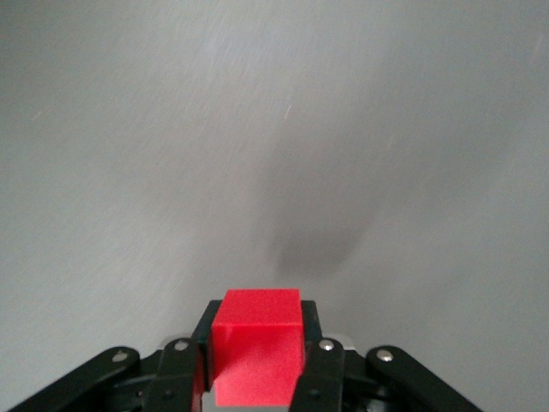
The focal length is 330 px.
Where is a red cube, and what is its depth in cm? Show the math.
Position in the image: (258, 341)
Opposite edges: (214, 347), (304, 347)
Size in pixels = 304 - 214 = 90 px
Actual size ≈ 3.3 cm
Distance = focal length * actual size / size in pixels = 330 * 3.3 / 90 = 12.1 cm
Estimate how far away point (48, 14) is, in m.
0.187
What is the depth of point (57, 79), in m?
0.191
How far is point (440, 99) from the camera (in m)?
0.202
